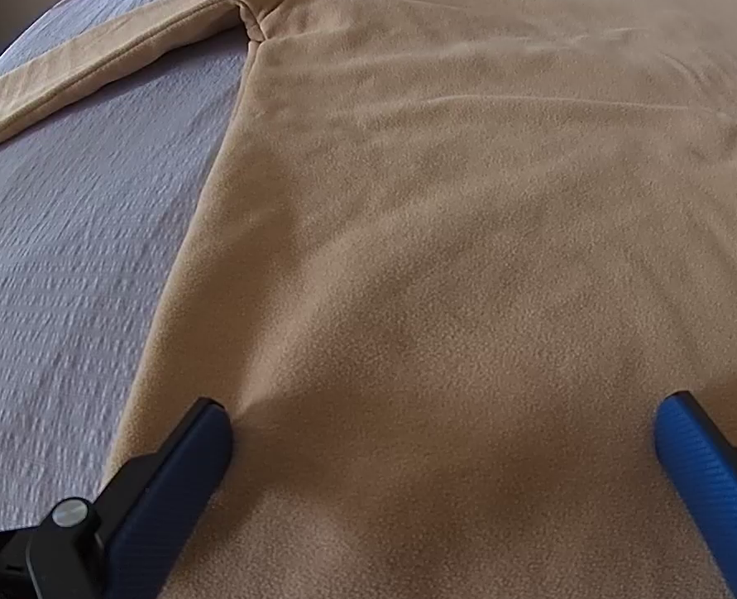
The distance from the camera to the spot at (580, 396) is 4.2 in.
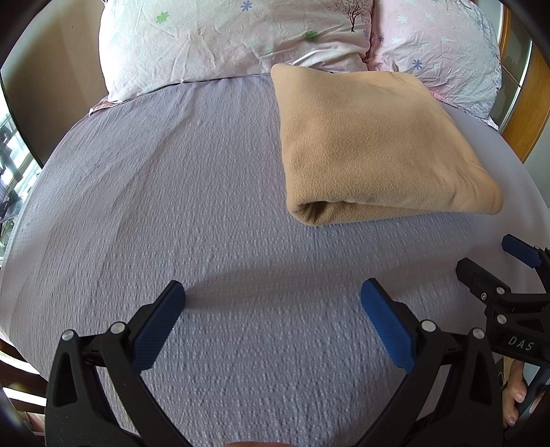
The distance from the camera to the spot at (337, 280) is 4.4 in.
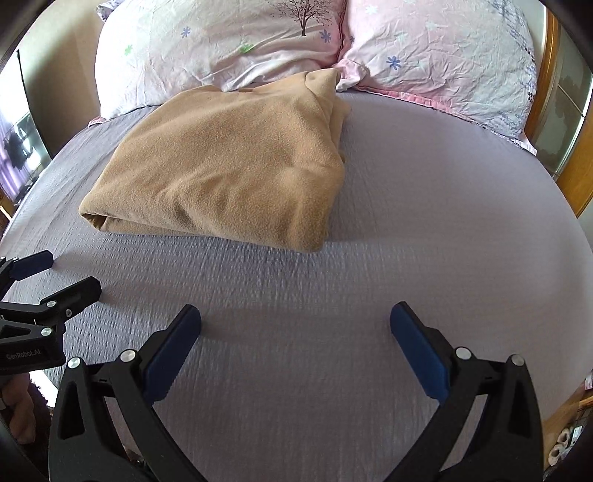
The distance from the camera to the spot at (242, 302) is 4.6 in.
